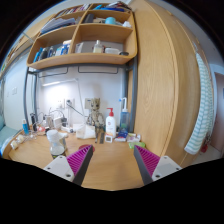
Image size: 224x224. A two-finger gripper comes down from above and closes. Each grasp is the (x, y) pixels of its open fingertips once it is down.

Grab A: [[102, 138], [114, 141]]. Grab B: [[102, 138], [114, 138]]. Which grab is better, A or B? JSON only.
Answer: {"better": "A", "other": "slips"}

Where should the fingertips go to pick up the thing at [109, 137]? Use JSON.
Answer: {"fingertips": [[102, 140], [114, 140]]}

